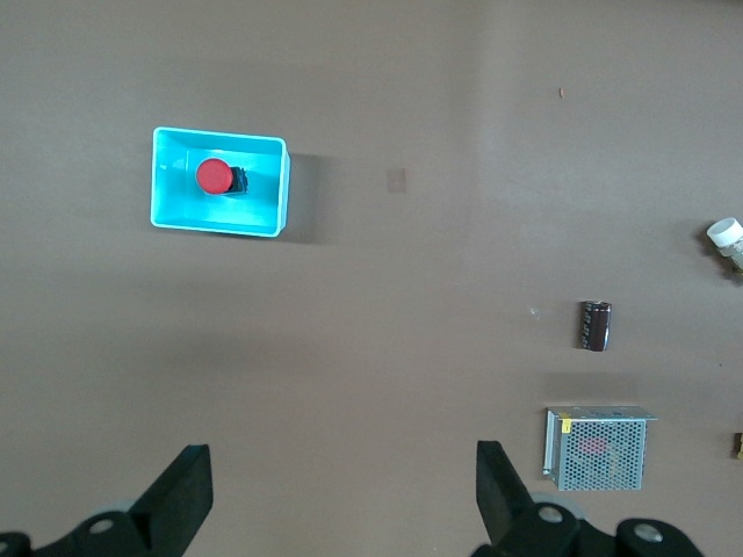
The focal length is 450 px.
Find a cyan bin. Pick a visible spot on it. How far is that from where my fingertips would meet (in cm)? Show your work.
Where the fingertips would meet: at (346, 453), depth ≈ 16.4 cm
Cyan bin: at (218, 226), depth ≈ 53.6 cm
Forward = object depth − fingertip depth = 53.6 − 16.4 = 37.2 cm
Right of the fingertips ≈ -17.6 cm
Down from the fingertips ≈ -13.0 cm
Total distance = √(forward² + right² + down²) = √(37.2² + (-17.6)² + (-13.0)²) = 43.2 cm
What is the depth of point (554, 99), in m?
0.56
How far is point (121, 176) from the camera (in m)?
0.56
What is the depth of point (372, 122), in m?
0.56
